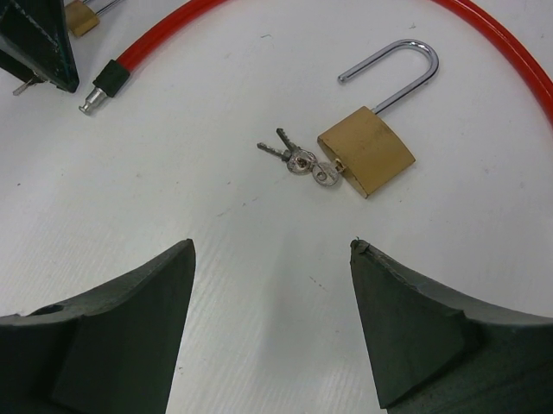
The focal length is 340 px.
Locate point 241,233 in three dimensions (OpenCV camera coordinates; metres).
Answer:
(-0.025, 0.018, 0.241)

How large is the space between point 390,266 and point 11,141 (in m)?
0.307

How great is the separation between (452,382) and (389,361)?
1.35 inches

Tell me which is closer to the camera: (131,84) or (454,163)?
(454,163)

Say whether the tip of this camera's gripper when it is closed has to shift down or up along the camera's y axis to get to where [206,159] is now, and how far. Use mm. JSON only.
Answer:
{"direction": "up", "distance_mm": 54}

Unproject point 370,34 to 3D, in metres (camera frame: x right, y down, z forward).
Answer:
(0.080, -0.147, 0.284)

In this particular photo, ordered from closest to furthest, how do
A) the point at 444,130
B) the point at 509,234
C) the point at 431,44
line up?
the point at 509,234 < the point at 444,130 < the point at 431,44

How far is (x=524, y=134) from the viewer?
9.95 inches

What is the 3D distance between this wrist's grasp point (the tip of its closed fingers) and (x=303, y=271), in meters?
0.089

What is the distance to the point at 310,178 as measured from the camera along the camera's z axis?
0.821ft

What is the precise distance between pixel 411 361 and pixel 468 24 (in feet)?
1.005

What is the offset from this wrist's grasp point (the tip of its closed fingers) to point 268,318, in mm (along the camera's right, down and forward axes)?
(-4, 57, 74)

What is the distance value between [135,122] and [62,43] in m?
0.072

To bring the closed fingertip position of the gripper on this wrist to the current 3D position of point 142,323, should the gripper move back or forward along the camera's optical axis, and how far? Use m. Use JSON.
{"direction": "back", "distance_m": 0.060}

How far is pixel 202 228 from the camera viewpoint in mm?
243

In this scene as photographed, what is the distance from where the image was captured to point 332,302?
0.739ft

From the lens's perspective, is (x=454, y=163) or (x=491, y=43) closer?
(x=454, y=163)

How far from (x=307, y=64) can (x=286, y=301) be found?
19.0 cm

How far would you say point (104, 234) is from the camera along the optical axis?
9.63 inches

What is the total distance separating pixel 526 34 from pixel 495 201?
153 millimetres

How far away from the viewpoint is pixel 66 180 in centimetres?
25.8

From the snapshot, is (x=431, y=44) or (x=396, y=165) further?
(x=431, y=44)

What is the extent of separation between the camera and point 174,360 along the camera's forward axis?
0.120 m

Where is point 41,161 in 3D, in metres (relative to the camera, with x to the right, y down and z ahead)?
(-0.186, -0.037, 0.263)

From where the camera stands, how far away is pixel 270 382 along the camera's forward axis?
0.699 ft

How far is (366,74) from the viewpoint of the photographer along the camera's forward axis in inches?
10.73

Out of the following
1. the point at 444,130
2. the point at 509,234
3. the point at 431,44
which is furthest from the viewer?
the point at 431,44
